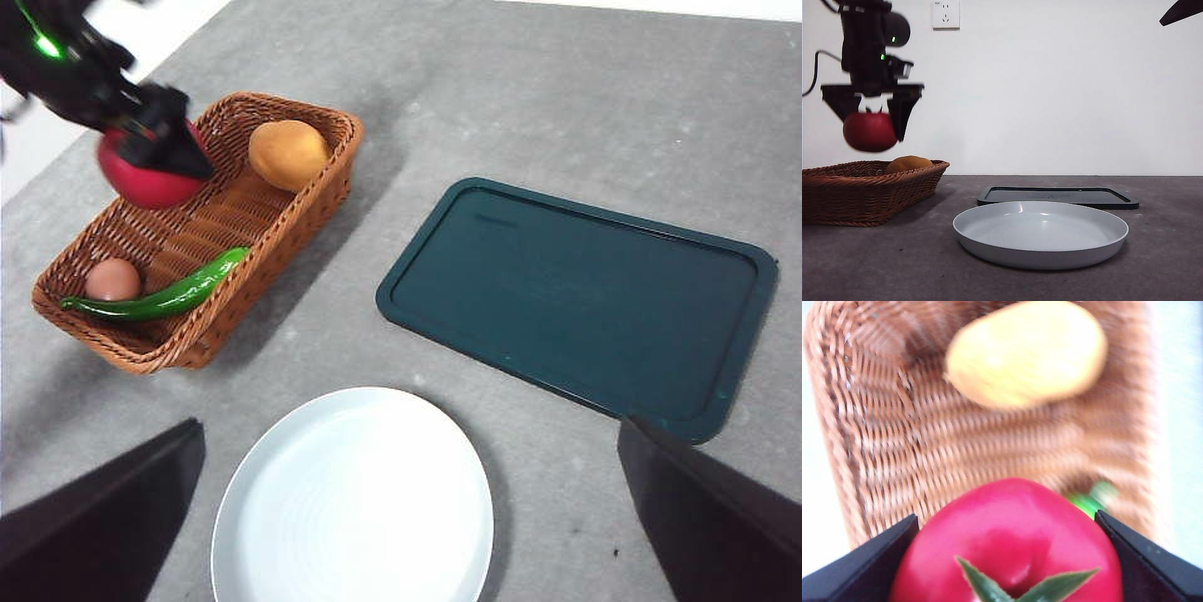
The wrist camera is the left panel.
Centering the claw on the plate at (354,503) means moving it four centimetres to the left and nineteen centimetres down.
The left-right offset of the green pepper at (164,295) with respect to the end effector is twenty-one centimetres to the left.
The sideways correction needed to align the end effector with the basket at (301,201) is nine centimetres to the left.
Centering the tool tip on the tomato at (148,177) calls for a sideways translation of nineteen centimetres to the left.
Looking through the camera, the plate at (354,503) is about thirty-eight centimetres away.
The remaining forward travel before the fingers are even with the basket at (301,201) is thirty-six centimetres.
